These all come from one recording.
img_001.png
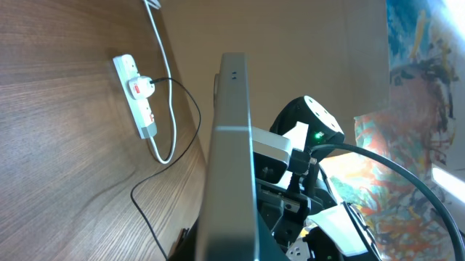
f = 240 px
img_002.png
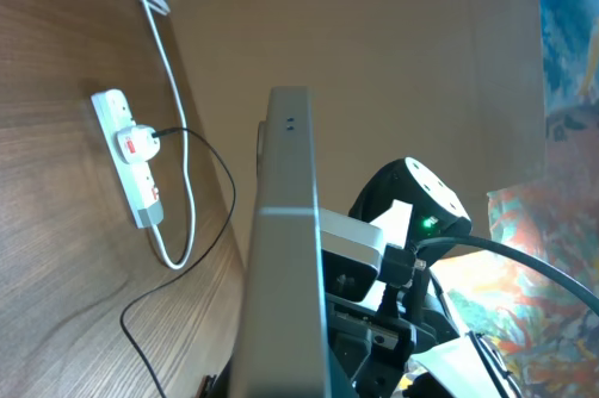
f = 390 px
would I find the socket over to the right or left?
left
